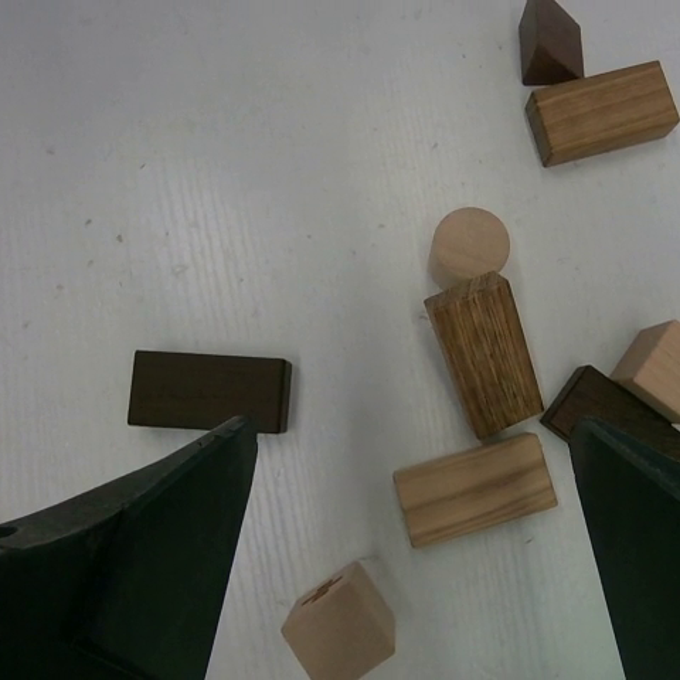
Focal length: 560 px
Q1. Someone named the side of the light cube near x=337, y=618 that the light rectangular block near x=475, y=489 is on and got it wrong. Which side did they name, right or left?
A1. Left.

Q2. After rotating the photo 90 degrees clockwise, is the light rectangular block near x=475, y=489 higher or lower than the light cube near x=337, y=618?
A2. Lower.

